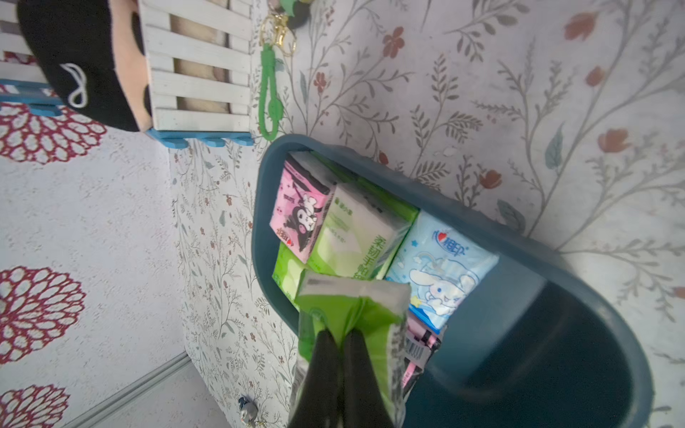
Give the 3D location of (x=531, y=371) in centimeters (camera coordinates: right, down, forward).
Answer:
(12.7, 10.0, 15.8)

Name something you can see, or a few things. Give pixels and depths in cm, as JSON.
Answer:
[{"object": "light blue pack", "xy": [441, 266], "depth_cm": 15.8}, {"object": "dark teal plastic storage box", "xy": [482, 233], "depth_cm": 10.8}, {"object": "green-and-white soft rectangular tissue pack", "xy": [351, 300], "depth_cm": 9.4}]

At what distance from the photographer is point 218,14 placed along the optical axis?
0.238m

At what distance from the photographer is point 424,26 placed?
0.534ft

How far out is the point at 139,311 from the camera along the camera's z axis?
63.3cm

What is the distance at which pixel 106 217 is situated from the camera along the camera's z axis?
0.508 meters

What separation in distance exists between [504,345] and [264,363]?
15.80 inches

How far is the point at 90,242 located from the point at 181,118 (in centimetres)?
47.0

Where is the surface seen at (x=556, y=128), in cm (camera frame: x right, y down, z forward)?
(12.1, -4.2, 13.3)

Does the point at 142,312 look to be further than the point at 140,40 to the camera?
Yes

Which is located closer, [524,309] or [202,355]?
[524,309]

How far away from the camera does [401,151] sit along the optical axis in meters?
0.191

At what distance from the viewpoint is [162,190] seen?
1.866ft

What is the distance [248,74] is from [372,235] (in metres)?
0.246

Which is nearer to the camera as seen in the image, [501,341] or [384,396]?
[384,396]

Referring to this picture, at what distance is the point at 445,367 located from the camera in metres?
0.202

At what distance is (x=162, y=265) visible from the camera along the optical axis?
63.2cm

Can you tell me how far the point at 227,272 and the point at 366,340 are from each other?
41.9cm
